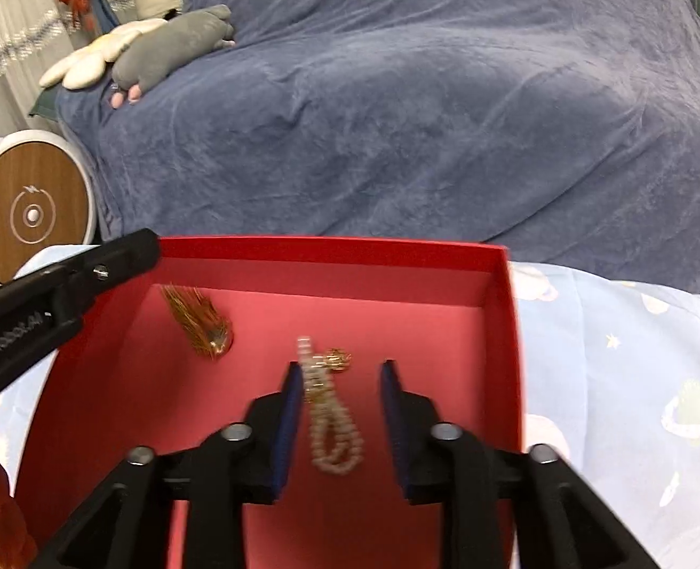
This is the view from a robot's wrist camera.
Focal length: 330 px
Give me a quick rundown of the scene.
An open red box sits on a pale blue cloth with white patterns, with a beaded strand and a small gold-brown bristly item inside. Black gripper jaws reach in from the bottom of the view. Behind it is something draped in a blue-grey blanket, with soft toys at the top left.
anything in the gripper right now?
No, the jaws are open and don't appear to be gripping anything.
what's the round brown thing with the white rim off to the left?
It's a round wood-look panel with a white rim and a small light circle in the middle; I can't tell exactly what it's for.
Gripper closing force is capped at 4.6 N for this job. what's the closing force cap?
4.6 N
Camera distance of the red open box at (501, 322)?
5.3in.
